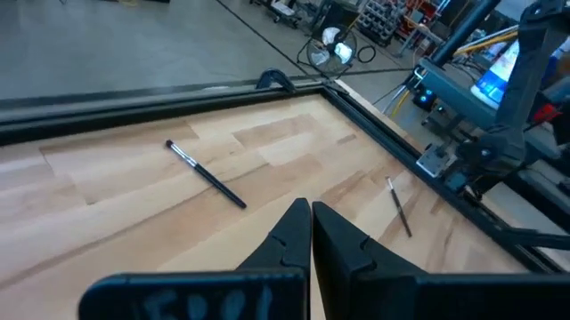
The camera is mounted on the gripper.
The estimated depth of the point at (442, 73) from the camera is 35 in.
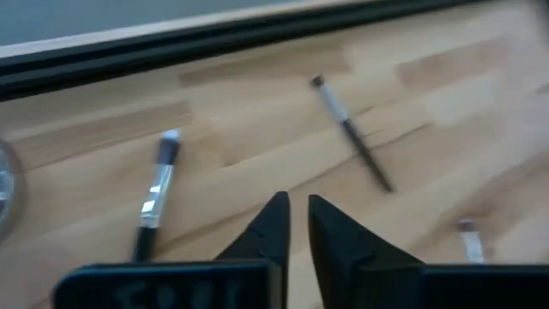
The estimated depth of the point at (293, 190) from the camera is 9 in.
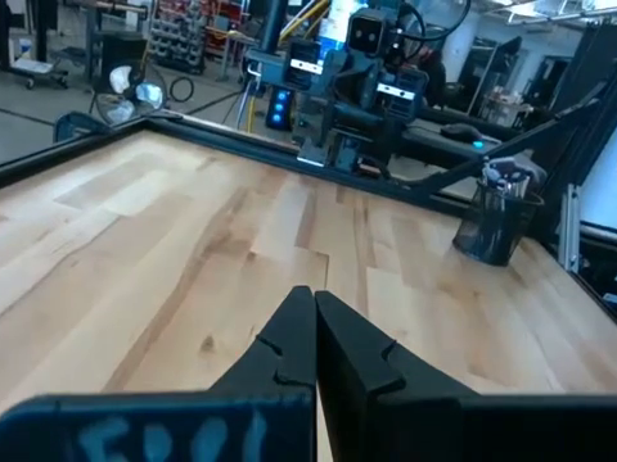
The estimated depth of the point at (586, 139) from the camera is 26 in.
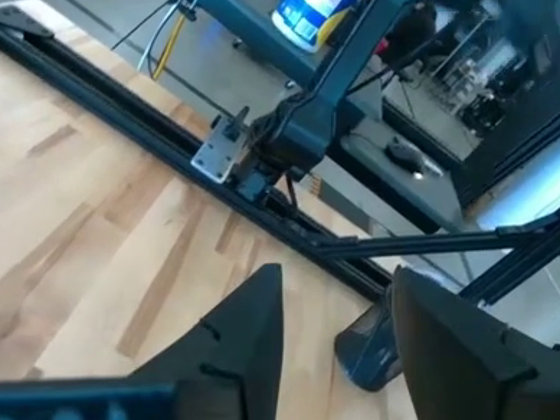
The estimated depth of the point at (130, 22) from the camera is 113 in.
